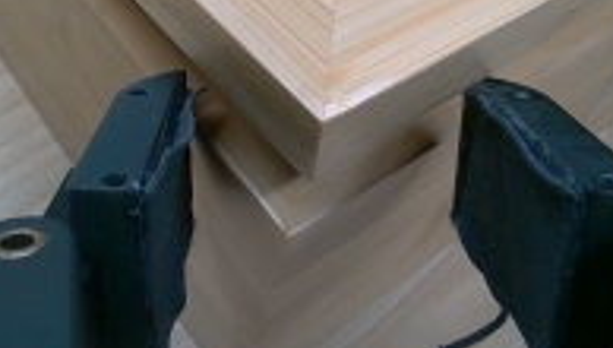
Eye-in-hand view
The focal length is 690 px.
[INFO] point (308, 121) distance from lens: 80 millimeters
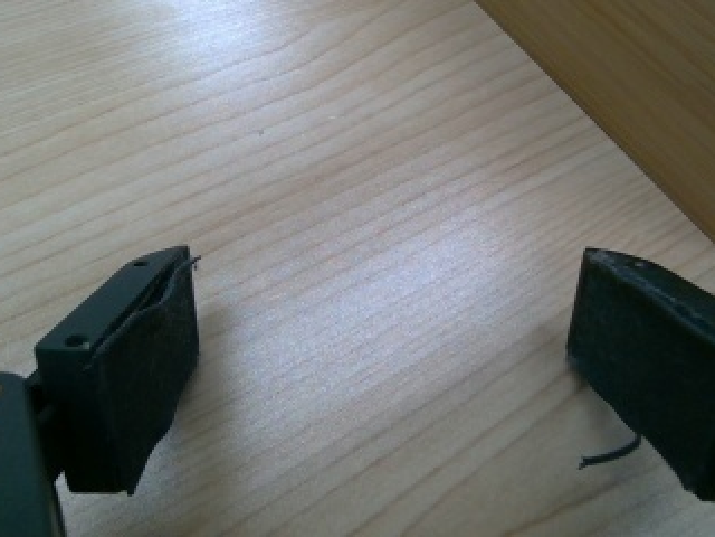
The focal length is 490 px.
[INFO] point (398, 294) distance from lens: 113 millimeters
